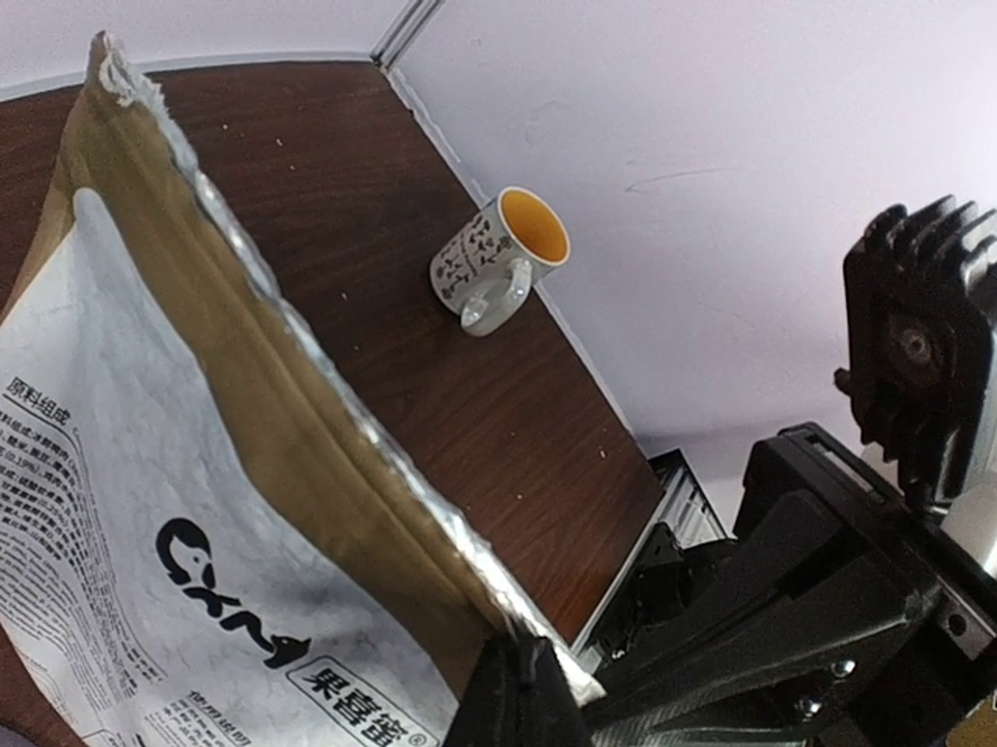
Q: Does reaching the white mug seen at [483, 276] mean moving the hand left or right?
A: Left.
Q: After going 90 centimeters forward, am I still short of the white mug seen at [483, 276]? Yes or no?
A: No.
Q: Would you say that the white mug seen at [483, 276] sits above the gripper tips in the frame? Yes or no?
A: Yes.
